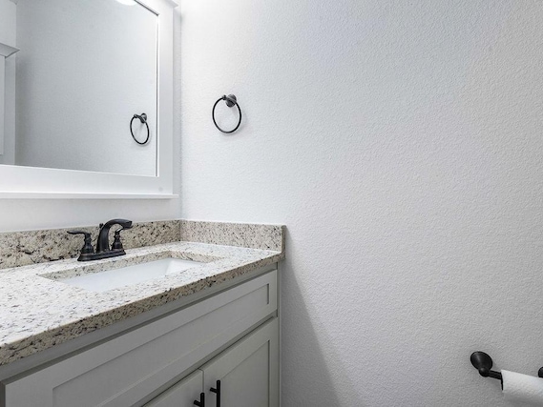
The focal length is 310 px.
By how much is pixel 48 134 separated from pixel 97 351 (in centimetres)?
82

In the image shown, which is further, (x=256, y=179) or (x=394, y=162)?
(x=256, y=179)

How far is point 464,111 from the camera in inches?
35.7

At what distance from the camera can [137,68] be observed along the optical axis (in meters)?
1.35

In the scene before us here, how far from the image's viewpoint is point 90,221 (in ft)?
3.76

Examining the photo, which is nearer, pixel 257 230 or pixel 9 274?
pixel 9 274

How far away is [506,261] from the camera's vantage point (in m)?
0.86

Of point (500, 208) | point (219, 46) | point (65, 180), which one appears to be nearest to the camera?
point (500, 208)

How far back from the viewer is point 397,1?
1000 millimetres

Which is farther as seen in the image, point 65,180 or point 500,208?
point 65,180

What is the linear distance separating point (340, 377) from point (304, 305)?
279mm

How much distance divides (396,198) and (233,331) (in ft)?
2.20

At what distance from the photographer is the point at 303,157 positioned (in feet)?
3.83

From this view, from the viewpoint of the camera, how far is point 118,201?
124cm

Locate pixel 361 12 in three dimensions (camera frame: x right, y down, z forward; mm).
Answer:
(315, -668, 1061)

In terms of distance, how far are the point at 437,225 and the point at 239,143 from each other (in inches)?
32.4

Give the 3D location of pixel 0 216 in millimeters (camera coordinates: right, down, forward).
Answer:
(-792, 39, 920)

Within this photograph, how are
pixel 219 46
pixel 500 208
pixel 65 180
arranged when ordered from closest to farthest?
pixel 500 208 < pixel 65 180 < pixel 219 46

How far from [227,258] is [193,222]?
0.43m

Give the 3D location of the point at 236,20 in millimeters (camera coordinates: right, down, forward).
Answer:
(-150, -787, 1319)

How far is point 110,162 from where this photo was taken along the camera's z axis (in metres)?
1.25

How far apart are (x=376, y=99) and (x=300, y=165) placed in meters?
0.35

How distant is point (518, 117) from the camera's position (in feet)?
2.76
